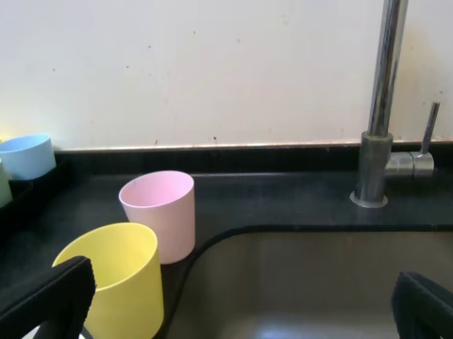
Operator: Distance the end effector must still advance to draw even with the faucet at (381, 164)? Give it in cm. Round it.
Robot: 28
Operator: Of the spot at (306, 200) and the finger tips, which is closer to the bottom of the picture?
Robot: the finger tips
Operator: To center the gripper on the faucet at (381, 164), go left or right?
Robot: right
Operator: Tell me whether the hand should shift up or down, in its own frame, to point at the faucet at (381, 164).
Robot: down
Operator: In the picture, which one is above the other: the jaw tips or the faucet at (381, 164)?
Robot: the faucet at (381, 164)
